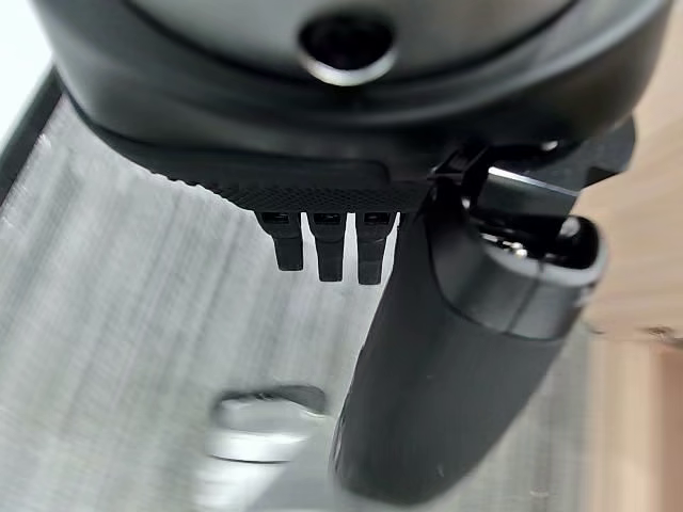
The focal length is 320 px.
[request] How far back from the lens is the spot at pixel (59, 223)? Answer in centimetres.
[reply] Estimated at 50.5 cm.
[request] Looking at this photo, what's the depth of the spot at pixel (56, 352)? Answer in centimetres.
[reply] I'd estimate 47.7 cm.
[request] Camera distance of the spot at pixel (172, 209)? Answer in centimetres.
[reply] Maybe 54.5 cm.
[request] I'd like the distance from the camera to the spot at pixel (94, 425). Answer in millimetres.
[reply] Maybe 472 mm.
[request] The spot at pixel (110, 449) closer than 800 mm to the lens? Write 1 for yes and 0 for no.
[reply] 1
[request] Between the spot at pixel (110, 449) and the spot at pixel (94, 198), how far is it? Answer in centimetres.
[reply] Around 38.3 cm.
